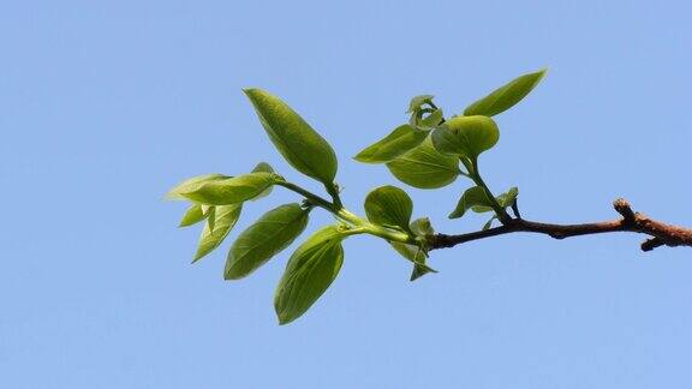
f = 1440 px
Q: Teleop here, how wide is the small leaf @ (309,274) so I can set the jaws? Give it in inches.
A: 0.8
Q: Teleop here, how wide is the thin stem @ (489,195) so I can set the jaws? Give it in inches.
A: 0.1
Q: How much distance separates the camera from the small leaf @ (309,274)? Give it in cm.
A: 61.8
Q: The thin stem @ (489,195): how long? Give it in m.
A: 0.029
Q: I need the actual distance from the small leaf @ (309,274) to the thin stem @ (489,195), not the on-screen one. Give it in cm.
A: 8.6
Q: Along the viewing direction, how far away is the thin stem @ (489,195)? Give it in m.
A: 0.593
